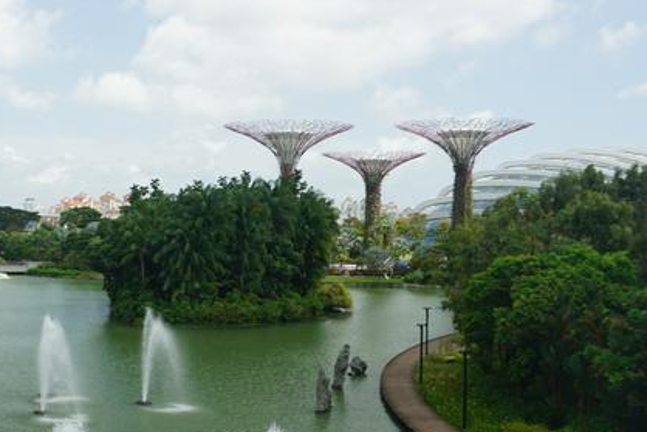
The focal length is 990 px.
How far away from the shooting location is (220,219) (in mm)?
51930

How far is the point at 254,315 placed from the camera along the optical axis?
50.1 metres

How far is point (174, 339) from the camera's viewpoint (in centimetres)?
4264

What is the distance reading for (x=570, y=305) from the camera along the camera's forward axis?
25111 millimetres

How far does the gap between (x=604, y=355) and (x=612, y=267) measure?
9.22 metres

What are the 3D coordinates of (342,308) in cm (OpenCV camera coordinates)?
(100, 523, 5590)

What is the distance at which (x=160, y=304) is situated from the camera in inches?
1963

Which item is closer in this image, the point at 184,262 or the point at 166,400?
the point at 166,400

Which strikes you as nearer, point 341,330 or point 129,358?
point 129,358

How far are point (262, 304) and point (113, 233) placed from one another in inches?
342

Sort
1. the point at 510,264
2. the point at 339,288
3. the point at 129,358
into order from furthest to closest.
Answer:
the point at 339,288 → the point at 129,358 → the point at 510,264

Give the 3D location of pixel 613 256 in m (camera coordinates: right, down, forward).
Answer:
(8.20, 1.20, 29.90)

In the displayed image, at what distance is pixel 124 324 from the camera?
4844 centimetres

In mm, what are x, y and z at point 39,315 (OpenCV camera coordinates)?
(-15223, 5323, 51603)

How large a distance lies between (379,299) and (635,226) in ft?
84.2

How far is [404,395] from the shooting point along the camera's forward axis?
98.4 feet

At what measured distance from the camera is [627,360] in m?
19.8

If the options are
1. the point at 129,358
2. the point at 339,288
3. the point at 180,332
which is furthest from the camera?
the point at 339,288

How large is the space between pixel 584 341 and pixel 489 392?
6.01 m

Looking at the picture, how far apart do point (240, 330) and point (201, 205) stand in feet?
26.9

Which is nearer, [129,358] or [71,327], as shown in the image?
[129,358]

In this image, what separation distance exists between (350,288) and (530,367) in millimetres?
47483

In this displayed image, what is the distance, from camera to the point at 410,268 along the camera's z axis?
7888 cm
